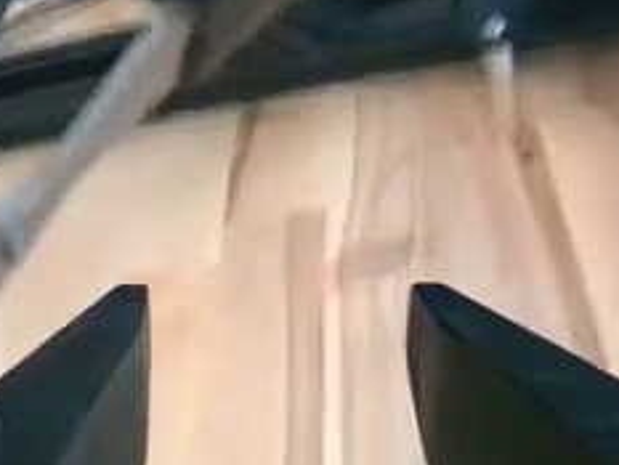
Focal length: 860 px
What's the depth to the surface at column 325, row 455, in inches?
10.5
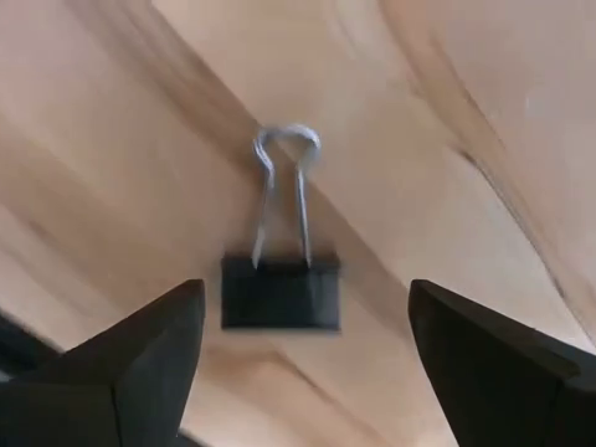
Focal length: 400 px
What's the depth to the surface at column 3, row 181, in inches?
3.8
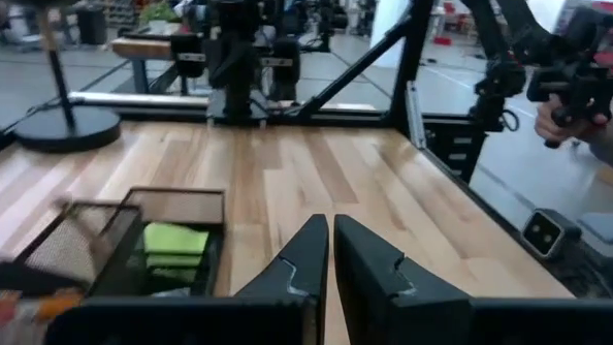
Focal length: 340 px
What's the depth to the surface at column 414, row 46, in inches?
27.3
